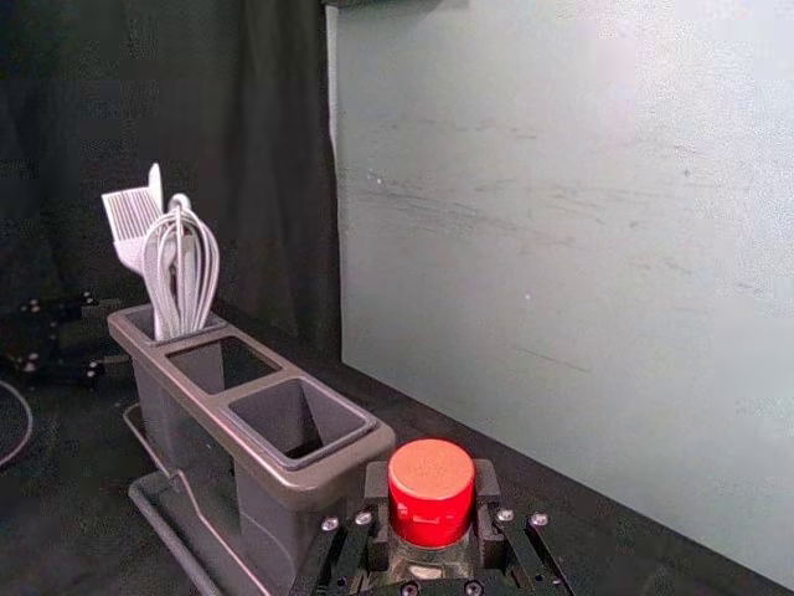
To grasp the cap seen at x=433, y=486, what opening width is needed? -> 2.5 centimetres.
